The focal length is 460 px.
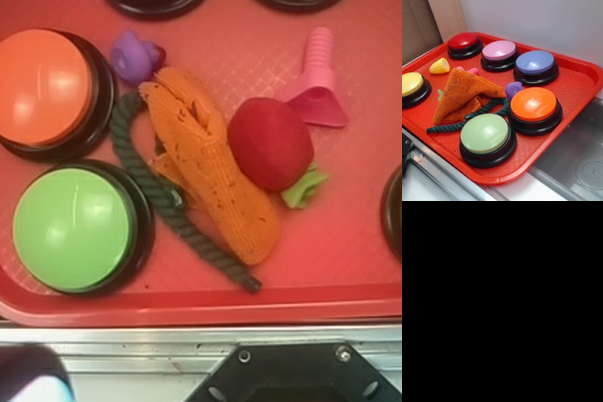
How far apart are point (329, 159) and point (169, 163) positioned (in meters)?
0.104

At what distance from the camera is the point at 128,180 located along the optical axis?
0.303 meters

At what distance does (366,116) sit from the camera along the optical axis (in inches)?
11.47

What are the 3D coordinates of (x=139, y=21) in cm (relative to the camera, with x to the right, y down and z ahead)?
(-4.3, -12.3, 31.7)

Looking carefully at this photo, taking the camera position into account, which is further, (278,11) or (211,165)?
(278,11)

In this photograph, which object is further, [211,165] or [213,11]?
[213,11]

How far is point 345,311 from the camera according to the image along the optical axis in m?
0.281

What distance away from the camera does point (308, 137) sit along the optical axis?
269 millimetres

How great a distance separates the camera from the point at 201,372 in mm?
304

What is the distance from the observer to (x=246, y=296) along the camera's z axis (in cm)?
29.6

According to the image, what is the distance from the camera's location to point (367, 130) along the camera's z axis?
0.291m

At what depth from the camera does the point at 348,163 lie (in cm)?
29.1

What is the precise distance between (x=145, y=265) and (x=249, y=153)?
0.107 meters

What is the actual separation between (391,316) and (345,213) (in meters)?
0.074

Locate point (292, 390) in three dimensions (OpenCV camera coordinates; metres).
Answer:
(0.053, 0.113, 0.264)

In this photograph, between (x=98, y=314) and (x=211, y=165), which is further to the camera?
(x=98, y=314)

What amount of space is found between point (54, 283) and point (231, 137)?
14.3 centimetres

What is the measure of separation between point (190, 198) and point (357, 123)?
0.120 metres

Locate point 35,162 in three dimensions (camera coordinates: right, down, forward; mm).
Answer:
(-115, -27, 326)

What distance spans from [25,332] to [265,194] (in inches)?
7.52

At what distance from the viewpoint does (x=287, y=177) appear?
0.267 m
